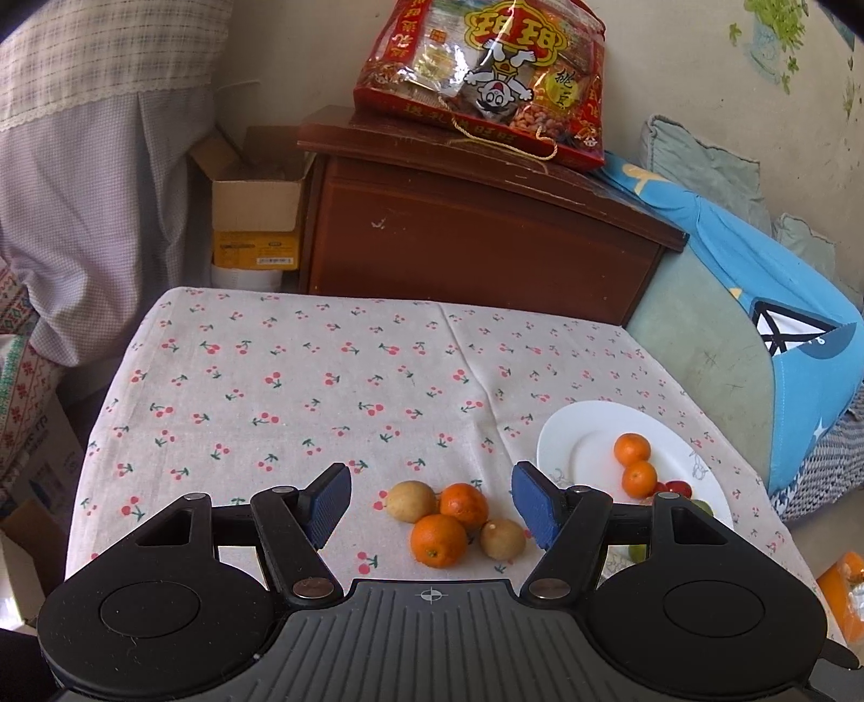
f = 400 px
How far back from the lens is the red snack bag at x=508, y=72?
0.445 m
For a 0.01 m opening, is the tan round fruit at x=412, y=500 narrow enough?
no
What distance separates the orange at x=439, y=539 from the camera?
0.201 m
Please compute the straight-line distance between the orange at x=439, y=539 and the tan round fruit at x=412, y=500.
0.029 m
